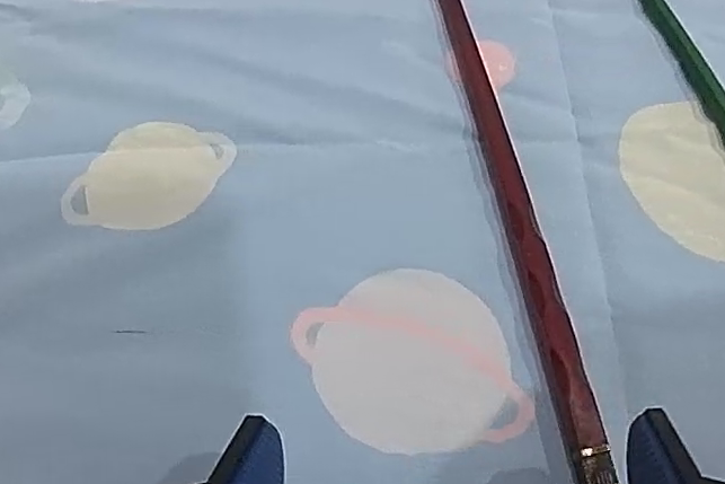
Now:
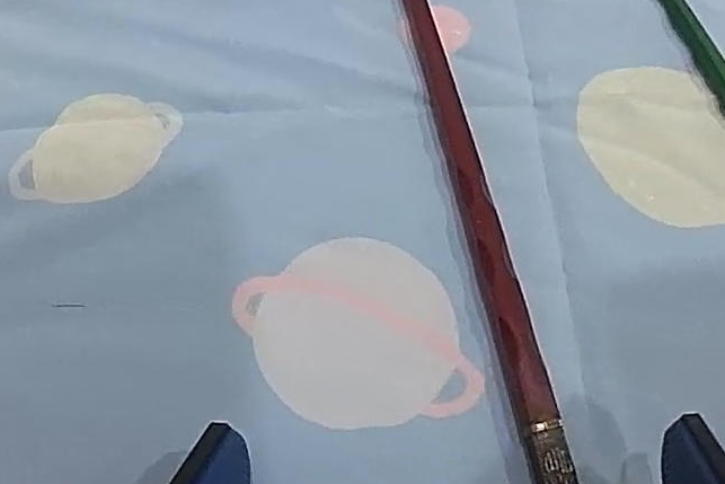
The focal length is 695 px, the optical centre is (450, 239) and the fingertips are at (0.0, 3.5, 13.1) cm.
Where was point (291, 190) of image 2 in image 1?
[346, 222]
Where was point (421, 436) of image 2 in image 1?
[474, 460]
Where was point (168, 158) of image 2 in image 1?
[222, 188]
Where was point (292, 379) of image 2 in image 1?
[349, 406]
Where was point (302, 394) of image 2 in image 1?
[359, 419]
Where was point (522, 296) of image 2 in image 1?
[571, 327]
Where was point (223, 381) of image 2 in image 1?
[276, 404]
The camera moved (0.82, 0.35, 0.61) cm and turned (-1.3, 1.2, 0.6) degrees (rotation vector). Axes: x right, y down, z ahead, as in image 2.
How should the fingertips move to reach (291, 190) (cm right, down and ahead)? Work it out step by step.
In image 1: (346, 222)
Lens distortion: small
With the camera's turn undone = (346, 222) rotated by (1.3, -1.2, -0.6) degrees = (331, 207)
Shift in x = 331 - 291 = 40 px
Pixels from centre = 331 - 450 = -119 px
Depth = (focal length * move right - pixels from centre * move ahead) / shift = (695 * 0.82 - (-119) * 0.61) / 40 = (569.9 - (-72.59)) / 40 = 642.49 / 40 = 16.1 cm
Right of the camera = (x - centre x) * depth / focal length = (291 - 450) * 16.1 / 695 = -3.7 cm
Down from the camera = (y - centre y) * depth / focal length = (190 - 239) * 16.1 / 695 = -1.1 cm
From the fingertips = (right, down, depth) - fingertips = (-3.7, -1.1, 16.1) - (0.0, 3.5, 13.1) = (-3.7, -4.6, 3.0) cm
Between the fingers? no
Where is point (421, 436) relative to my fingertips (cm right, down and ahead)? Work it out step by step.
In image 1: (474, 460)
Lens distortion: small
With the camera's turn undone = (474, 460) rotated by (1.3, -1.2, -0.6) degrees = (462, 442)
Shift in x = 462 - 421 = 41 px
Pixels from centre = 462 - 450 = 12 px
Depth = (focal length * move right - pixels from centre * move ahead) / shift = (695 * 0.82 - 12 * 0.61) / 41 = (569.9 - 7.32) / 41 = 562.58 / 41 = 13.7 cm
Right of the camera = (x - centre x) * depth / focal length = (421 - 450) * 13.7 / 695 = -0.6 cm
Down from the camera = (y - centre y) * depth / focal length = (436 - 239) * 13.7 / 695 = 3.9 cm
From the fingertips = (right, down, depth) - fingertips = (-0.6, 3.9, 13.7) - (0.0, 3.5, 13.1) = (-0.6, 0.4, 0.6) cm
Between the fingers? yes
